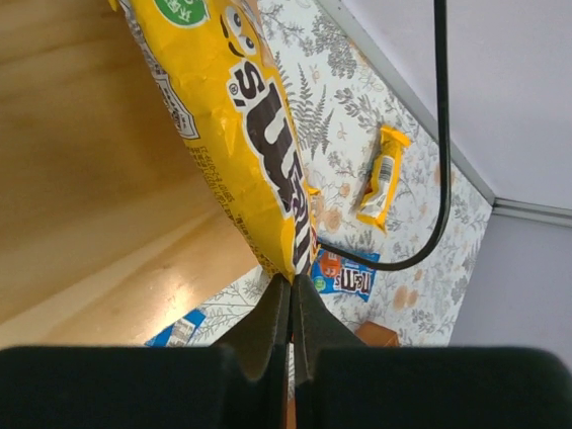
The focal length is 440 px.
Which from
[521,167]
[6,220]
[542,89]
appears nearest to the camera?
[6,220]

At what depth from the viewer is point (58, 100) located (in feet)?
0.43

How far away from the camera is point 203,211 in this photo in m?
0.17

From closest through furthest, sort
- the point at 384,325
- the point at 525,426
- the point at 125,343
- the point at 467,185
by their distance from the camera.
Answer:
the point at 525,426 → the point at 125,343 → the point at 384,325 → the point at 467,185

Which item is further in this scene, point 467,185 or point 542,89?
point 467,185

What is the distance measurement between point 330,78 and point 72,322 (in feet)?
1.24

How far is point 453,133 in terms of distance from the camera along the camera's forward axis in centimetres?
67.4

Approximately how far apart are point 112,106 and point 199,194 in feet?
0.15

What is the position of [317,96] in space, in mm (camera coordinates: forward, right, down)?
(449, 33, -121)

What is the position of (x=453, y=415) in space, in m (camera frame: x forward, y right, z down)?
(0.030, 0.012, 0.014)

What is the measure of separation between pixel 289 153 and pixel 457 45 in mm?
411

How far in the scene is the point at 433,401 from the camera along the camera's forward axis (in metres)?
0.03

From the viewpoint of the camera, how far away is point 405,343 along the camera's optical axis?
692mm

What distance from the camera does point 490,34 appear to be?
422 millimetres

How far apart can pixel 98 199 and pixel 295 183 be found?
0.07 m

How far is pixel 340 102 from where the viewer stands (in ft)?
1.56

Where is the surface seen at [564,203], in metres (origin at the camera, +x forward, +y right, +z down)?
(0.777, 0.511, -0.020)

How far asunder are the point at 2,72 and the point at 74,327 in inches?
3.22

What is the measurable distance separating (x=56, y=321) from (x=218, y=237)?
6.5cm

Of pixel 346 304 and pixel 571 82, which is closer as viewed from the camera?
pixel 571 82

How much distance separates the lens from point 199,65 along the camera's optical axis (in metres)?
0.10

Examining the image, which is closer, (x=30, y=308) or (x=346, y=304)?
(x=30, y=308)

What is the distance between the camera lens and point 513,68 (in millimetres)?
456
